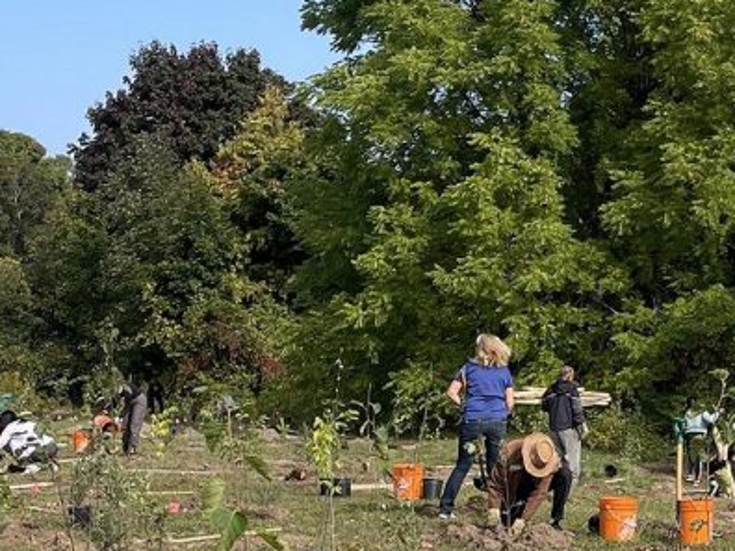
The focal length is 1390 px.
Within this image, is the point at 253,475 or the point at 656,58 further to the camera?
the point at 656,58

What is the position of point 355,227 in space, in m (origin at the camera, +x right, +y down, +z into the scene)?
(-0.24, -0.94, 27.25)

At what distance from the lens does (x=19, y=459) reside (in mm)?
16152

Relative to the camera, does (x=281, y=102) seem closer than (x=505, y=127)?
No

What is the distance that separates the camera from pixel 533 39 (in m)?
25.0

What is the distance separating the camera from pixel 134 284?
117 ft

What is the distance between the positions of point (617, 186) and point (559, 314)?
2.53 meters

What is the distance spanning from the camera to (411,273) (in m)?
25.6

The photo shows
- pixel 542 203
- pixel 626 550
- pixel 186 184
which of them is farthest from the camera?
pixel 186 184

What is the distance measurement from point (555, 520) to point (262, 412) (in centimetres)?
1718

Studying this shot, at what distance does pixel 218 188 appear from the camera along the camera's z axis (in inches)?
1544

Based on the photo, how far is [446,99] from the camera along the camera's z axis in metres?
26.5

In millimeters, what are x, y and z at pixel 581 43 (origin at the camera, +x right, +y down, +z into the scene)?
(4036, -4360, 26465)

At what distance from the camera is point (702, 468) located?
18422 millimetres

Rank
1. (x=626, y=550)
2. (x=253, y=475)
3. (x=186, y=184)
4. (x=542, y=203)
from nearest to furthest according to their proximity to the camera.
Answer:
1. (x=626, y=550)
2. (x=253, y=475)
3. (x=542, y=203)
4. (x=186, y=184)

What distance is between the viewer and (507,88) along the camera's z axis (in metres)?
25.7

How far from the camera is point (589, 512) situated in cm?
1539

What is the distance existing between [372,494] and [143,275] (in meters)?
20.2

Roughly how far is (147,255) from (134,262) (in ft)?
1.31

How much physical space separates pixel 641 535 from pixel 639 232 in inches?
501

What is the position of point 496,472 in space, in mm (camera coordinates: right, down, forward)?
(1235, 1882, 13246)

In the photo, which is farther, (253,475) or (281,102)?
(281,102)

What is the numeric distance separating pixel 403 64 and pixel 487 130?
7.02 ft
